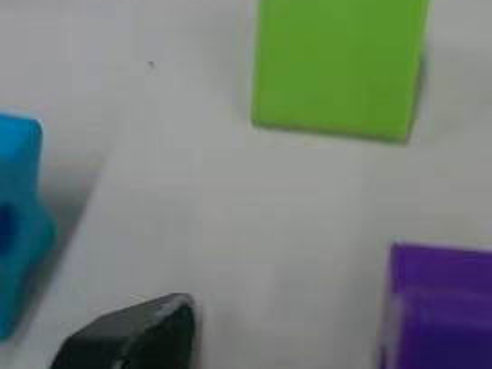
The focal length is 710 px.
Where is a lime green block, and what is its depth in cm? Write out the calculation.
Pixel: (344, 6)
Edges: (259, 29), (420, 46)
Span in pixels = √((420 − 259)² + (46 − 29)²) = 162 px
Real span ≈ 2.9 cm
Depth = focal length × real span ÷ span in pixels = 710 × 2.9 ÷ 162 = 12.7 cm
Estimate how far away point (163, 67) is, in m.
0.140
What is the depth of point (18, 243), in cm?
10.1
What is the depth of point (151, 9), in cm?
15.2
